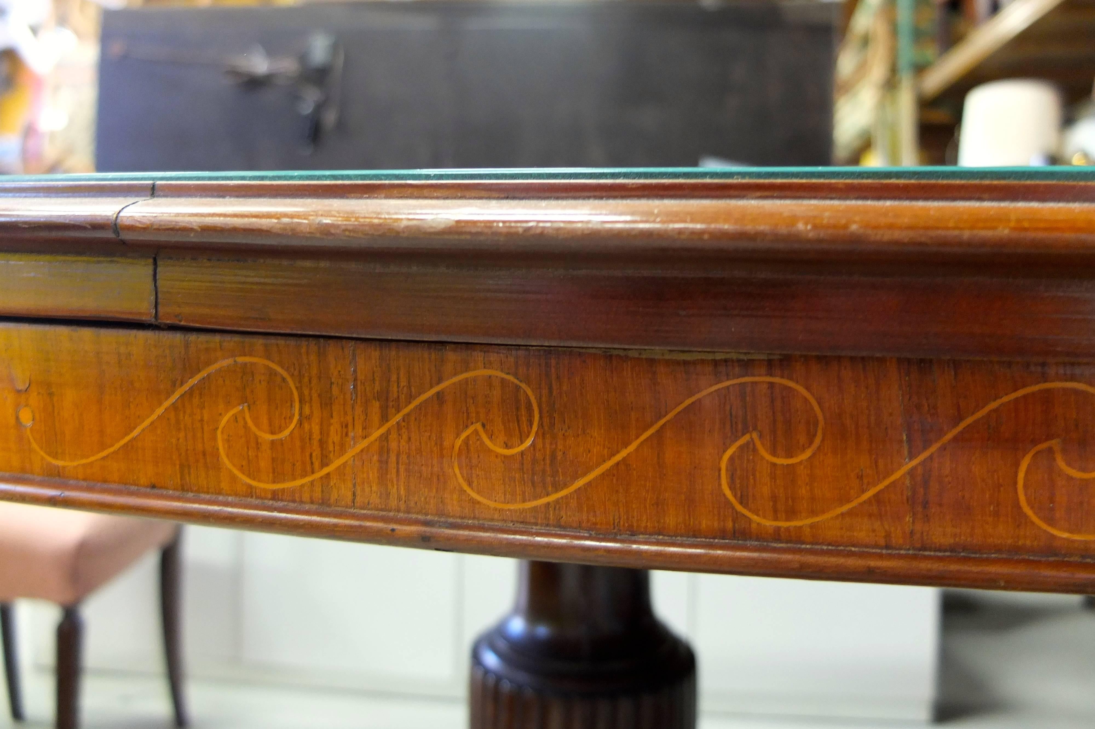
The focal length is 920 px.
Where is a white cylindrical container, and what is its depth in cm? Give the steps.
Pixel: (1011, 124)
Edges: (958, 144), (1060, 105)
Size in the image = √((1060 − 958)² + (144 − 105)²) = 109 px
Real size ≈ 21.0 cm
Distance from the camera = focal length × real size ÷ size in the image = 920 × 21.0 ÷ 109 = 177.2 cm
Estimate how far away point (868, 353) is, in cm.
101.8
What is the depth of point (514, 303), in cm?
105.5
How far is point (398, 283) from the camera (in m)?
1.075
